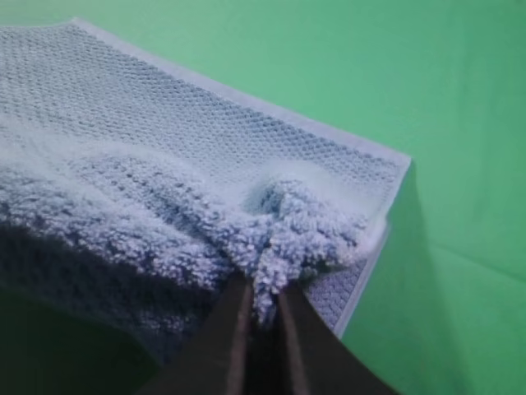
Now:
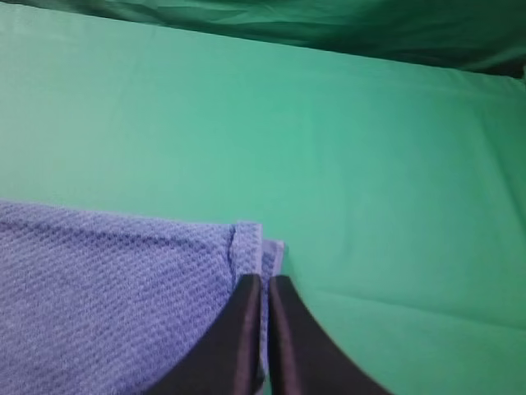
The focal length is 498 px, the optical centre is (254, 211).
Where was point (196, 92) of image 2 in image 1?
out of view
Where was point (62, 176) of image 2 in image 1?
[192, 58]
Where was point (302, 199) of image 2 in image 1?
[449, 135]
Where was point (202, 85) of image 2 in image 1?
out of view
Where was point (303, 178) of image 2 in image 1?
[456, 111]
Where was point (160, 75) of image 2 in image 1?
out of view
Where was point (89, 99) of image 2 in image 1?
out of view
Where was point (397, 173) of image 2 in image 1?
out of view
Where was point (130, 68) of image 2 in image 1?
out of view
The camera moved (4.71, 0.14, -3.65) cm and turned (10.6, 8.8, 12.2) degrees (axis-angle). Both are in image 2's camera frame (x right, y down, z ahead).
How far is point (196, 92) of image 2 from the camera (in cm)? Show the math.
Same point in image 1: out of view, so can't triangulate
Depth by eye ≈ 60.7 cm
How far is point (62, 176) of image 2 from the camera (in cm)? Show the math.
Same point in image 1: (192, 58)
Lens distortion: small
With the camera's turn undone = (192, 58) rotated by (-10.6, -8.8, -12.2) degrees = (95, 175)
Parallax in x = 95 − 62 = 33 px
Pixels from centre = 95 − 254 = -159 px
Depth = (focal length × move right − pixels from centre × move ahead) ÷ parallax = (498 × 4.71 − (-159) × (-3.65)) ÷ 33 = (2345.58 − 580.35) ÷ 33 = 1765.23 ÷ 33 = 53.5 cm
